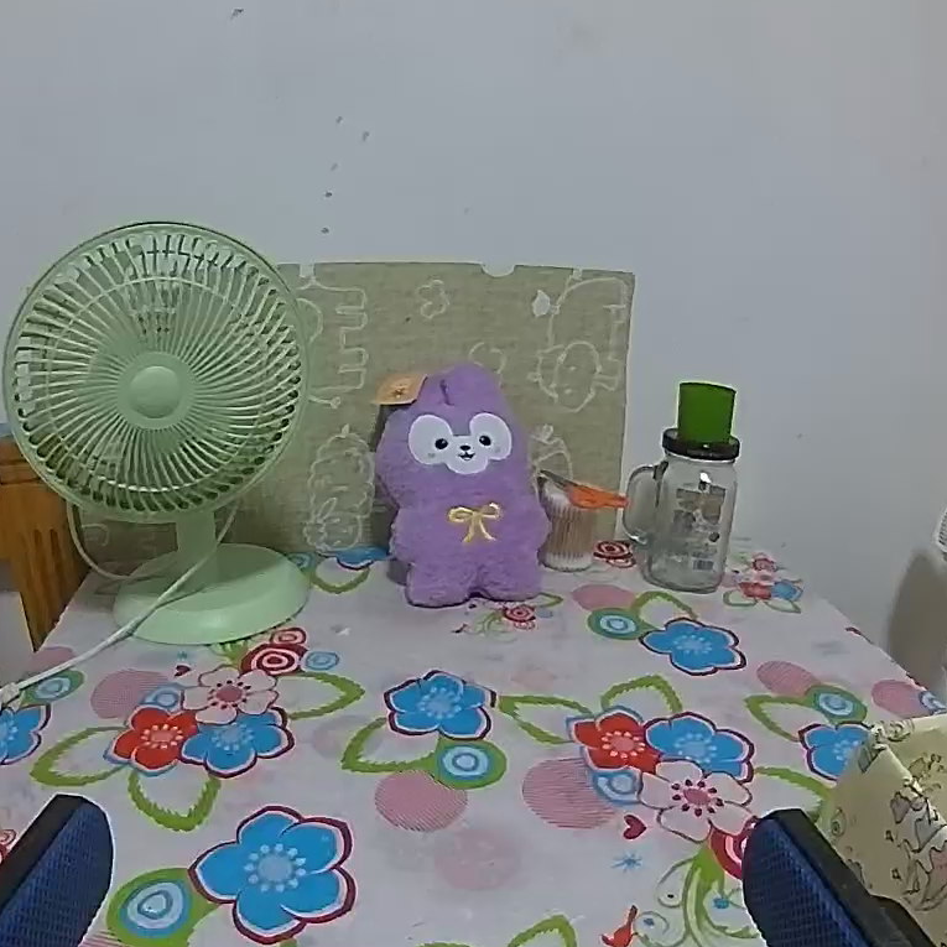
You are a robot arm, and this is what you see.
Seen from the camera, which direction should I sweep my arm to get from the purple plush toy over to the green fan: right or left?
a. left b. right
a

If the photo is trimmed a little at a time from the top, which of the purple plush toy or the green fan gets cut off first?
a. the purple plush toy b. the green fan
b

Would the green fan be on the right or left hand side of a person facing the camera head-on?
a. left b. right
b

